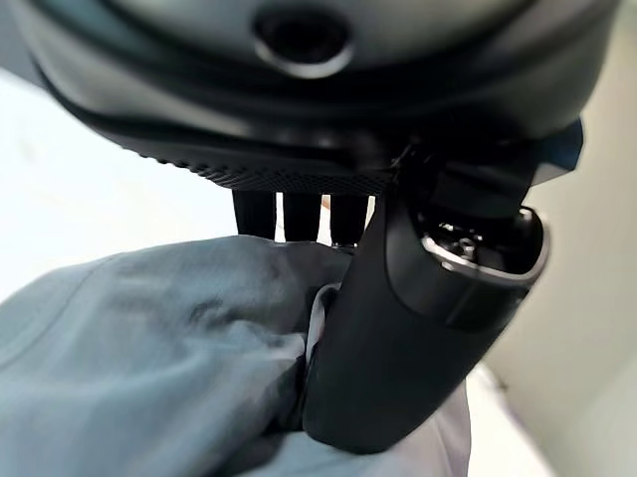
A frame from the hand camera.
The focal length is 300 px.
### what depth is the spot at pixel column 326, row 252 at
Roughly is fine.
~121 millimeters

### Ranking the spot at pixel column 364, row 189 and the spot at pixel column 490, row 80 by distance from the camera, which comes out farther?
The spot at pixel column 364, row 189

### In terms of distance to the camera, which is greater: the spot at pixel column 70, row 400 or the spot at pixel column 80, row 281?
The spot at pixel column 80, row 281

### How far is the spot at pixel column 165, row 380 from where the picture was taken? Roughly is fine.
~95 millimeters

### What distance is the spot at pixel column 460, row 226 from the camera at? Roughly is fine.
~63 millimeters

